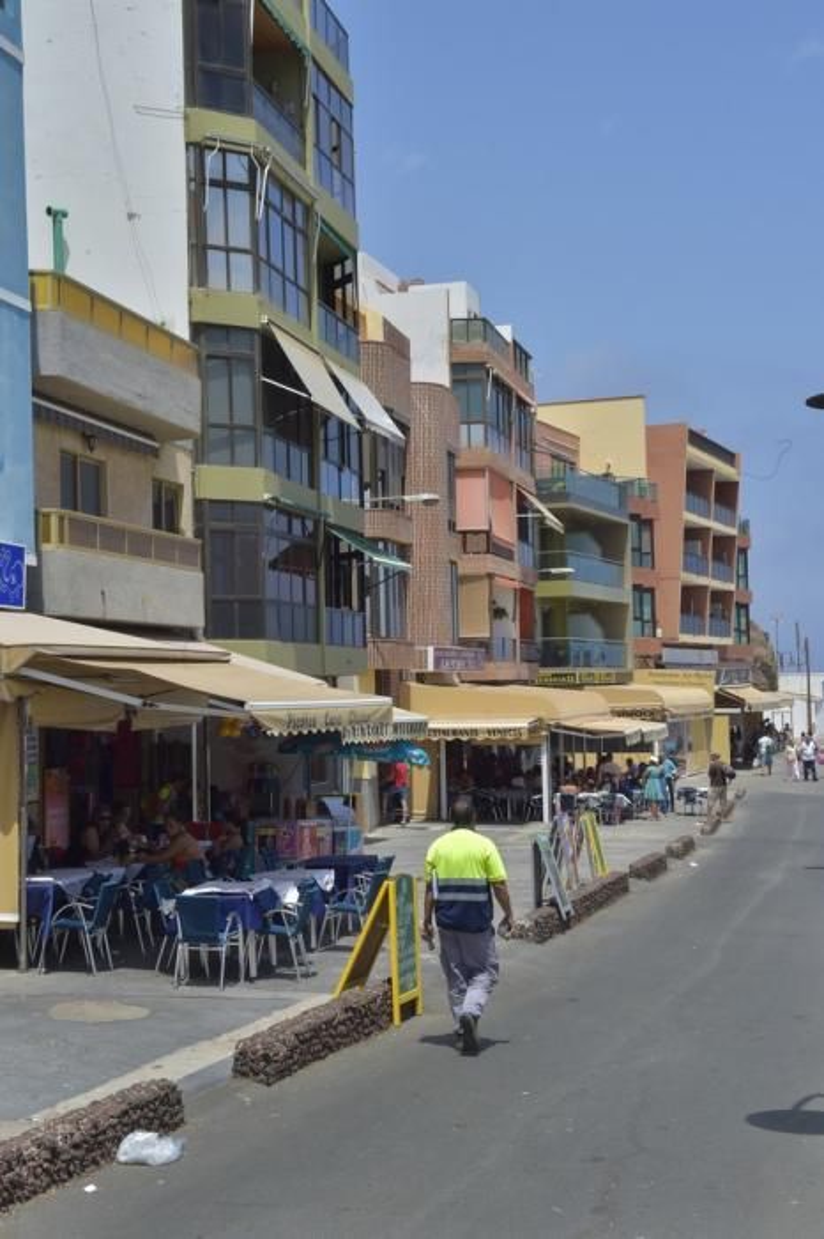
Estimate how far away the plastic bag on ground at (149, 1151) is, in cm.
775.4
